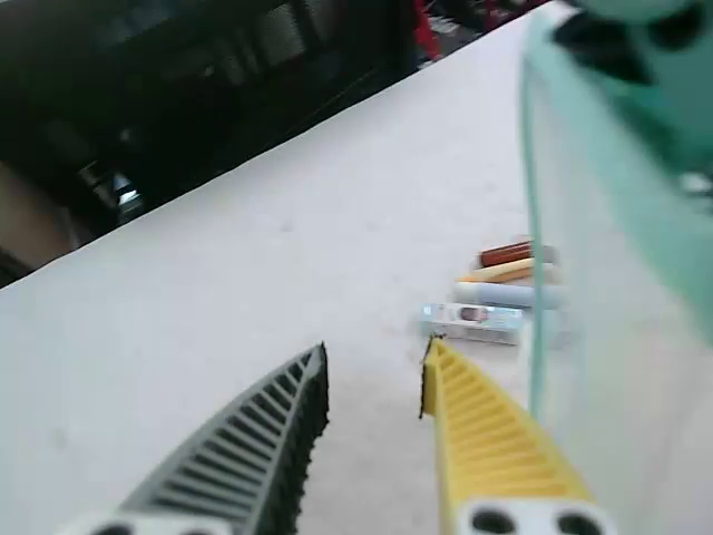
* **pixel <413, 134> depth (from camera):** 48 cm
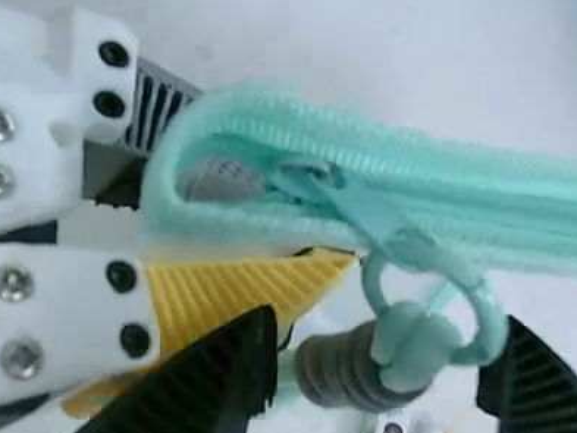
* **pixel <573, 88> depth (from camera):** 45 cm
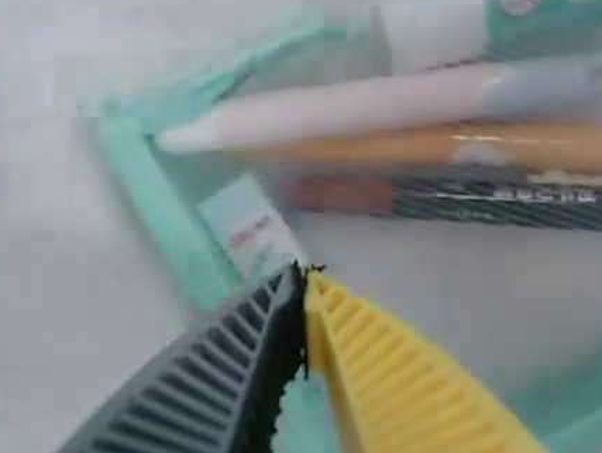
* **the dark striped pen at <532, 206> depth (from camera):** 16 cm
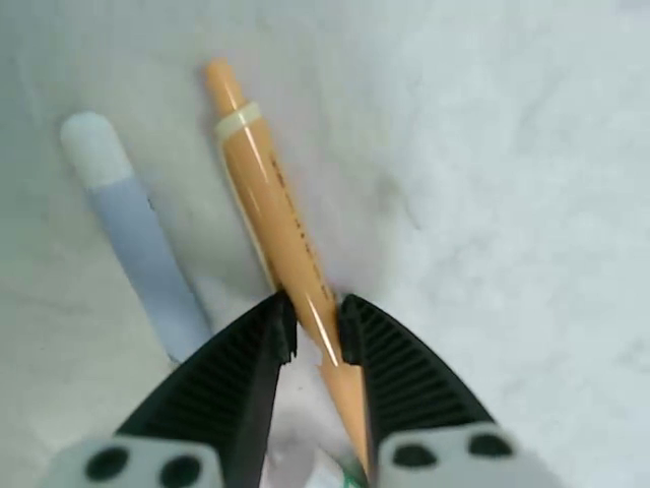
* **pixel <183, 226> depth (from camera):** 12 cm
